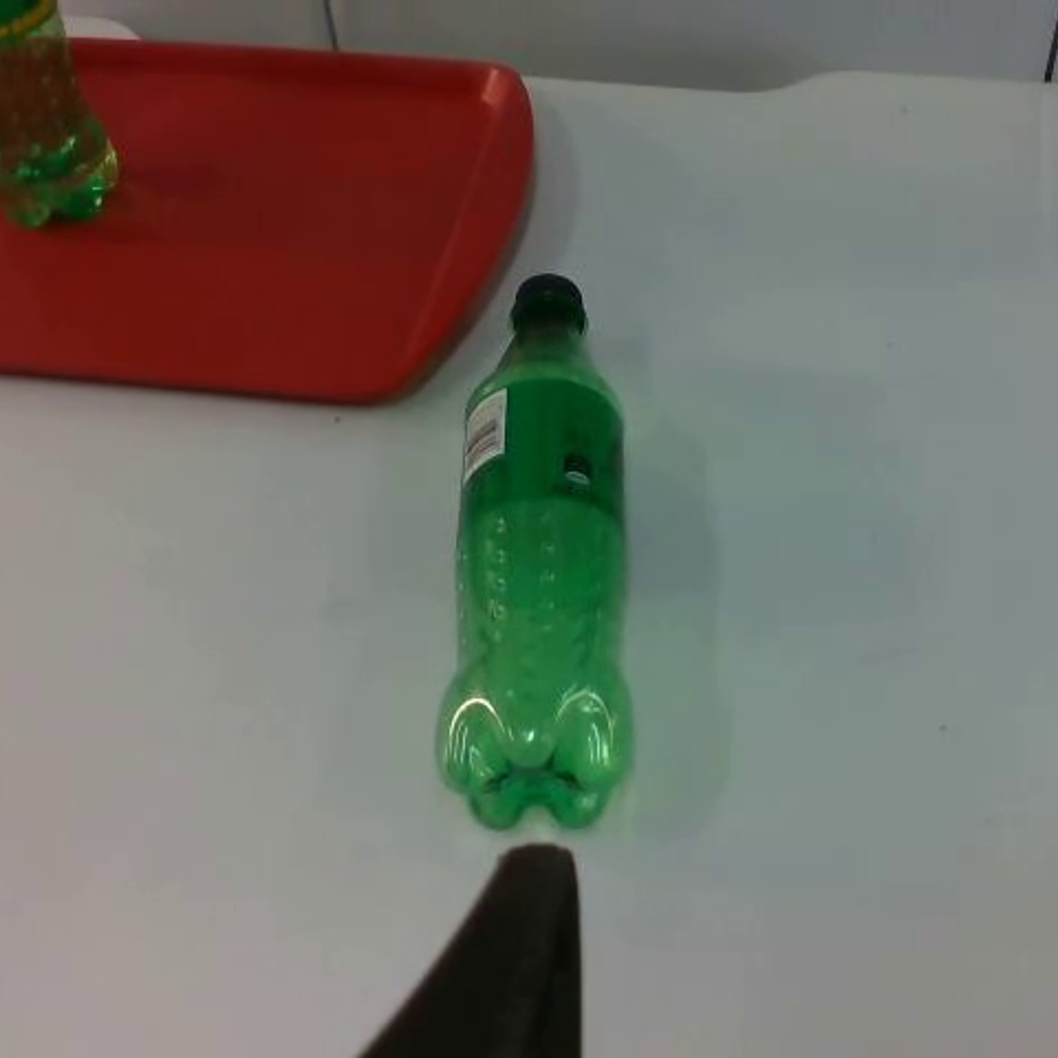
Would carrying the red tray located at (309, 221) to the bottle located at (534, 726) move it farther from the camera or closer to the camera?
Closer.
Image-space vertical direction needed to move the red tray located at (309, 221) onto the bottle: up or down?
Down.
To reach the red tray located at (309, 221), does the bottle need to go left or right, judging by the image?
Left.
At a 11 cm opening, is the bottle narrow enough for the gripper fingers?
Yes.
